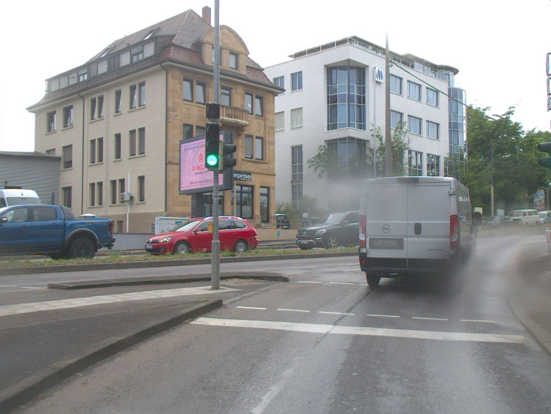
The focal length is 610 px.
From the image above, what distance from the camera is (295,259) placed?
20470mm

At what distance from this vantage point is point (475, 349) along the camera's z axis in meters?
6.69

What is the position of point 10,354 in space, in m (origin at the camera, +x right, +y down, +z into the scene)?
(-2.50, 1.33, 5.89)

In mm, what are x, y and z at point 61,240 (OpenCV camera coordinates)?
(-6752, 1016, 19617)

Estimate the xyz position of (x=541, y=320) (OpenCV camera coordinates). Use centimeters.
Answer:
(374, 152, 839)

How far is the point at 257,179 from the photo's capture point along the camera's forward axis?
46869 mm

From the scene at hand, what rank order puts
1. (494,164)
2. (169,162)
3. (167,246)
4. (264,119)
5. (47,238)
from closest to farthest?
1. (47,238)
2. (167,246)
3. (169,162)
4. (264,119)
5. (494,164)

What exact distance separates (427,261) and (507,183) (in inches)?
2451

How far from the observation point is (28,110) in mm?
55950

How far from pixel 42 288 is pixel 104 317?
14.1 feet

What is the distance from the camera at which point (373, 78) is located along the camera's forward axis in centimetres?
5713

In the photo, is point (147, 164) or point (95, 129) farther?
point (95, 129)

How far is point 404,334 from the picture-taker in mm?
7561

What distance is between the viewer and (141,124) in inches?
1726

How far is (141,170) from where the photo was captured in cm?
4375

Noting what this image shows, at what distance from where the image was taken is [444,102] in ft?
219

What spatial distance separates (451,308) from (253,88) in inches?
1531

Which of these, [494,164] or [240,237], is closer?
[240,237]

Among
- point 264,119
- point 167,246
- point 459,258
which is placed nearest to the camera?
point 459,258

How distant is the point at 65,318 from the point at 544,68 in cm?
875

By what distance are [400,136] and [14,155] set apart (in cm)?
3500

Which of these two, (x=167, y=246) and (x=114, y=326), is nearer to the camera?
(x=114, y=326)

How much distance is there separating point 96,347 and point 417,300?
20.0 ft
